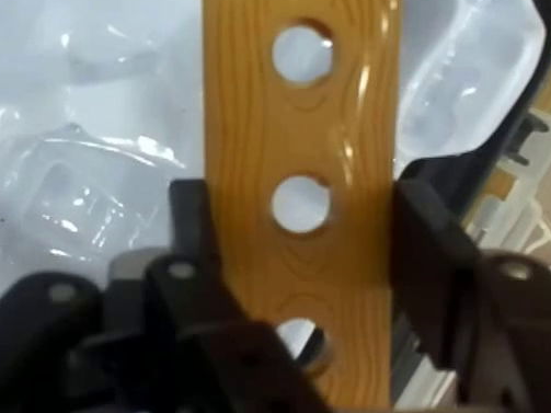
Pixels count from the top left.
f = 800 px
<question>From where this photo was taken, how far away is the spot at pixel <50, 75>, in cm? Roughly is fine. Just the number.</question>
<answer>22</answer>
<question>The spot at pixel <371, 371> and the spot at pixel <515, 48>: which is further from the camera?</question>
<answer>spot at pixel <515, 48></answer>
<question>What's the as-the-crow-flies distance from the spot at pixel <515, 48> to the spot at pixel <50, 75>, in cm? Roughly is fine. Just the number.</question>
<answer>13</answer>
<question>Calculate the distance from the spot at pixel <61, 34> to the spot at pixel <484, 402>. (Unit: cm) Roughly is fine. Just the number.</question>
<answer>15</answer>
